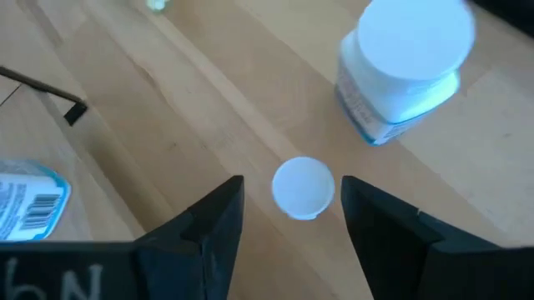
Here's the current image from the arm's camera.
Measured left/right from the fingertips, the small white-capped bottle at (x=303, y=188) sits 0.5 cm to the right.
